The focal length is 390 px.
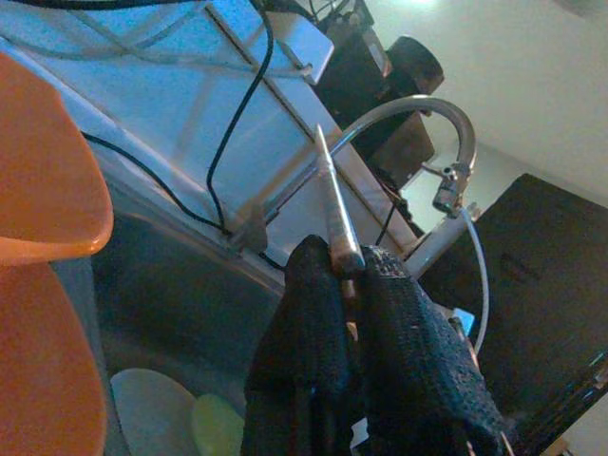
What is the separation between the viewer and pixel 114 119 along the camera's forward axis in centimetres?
43.6

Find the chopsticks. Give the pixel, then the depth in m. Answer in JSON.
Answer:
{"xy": [335, 205], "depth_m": 0.110}

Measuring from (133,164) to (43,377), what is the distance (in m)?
0.359

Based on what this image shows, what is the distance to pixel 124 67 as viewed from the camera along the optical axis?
41.3cm

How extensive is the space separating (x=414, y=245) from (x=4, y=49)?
70.8cm

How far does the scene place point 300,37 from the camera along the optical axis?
440 mm

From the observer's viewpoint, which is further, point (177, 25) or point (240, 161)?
point (240, 161)

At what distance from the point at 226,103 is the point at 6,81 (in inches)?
11.96

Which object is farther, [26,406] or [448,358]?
[26,406]

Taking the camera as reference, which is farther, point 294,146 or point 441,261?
point 441,261

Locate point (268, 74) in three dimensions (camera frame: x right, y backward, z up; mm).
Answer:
(-46, -448, 184)

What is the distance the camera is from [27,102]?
21.1 centimetres

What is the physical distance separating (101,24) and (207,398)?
1.358 ft

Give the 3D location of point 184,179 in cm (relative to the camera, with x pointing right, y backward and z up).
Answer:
(-16.6, -51.9, 7.0)

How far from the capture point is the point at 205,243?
49.2 centimetres

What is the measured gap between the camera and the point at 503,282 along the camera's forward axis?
62.9cm

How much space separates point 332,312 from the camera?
6.8 centimetres

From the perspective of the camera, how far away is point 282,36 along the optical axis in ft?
1.438
